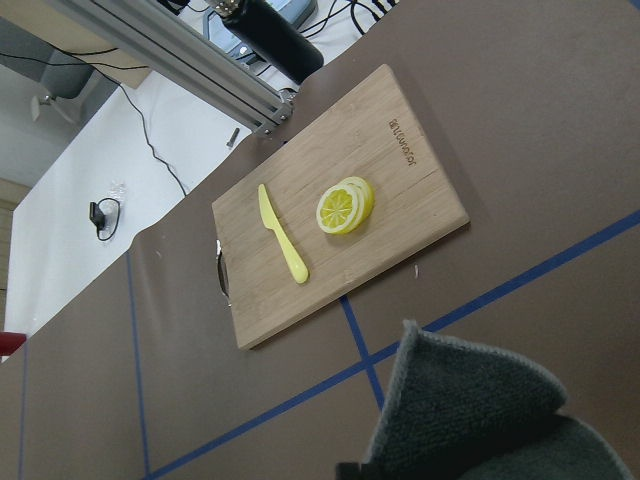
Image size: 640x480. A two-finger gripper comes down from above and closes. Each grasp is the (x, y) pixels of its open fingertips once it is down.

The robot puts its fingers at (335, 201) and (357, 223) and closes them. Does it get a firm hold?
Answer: No

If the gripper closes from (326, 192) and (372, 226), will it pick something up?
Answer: Yes

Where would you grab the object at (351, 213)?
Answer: [[330, 242], [367, 174]]

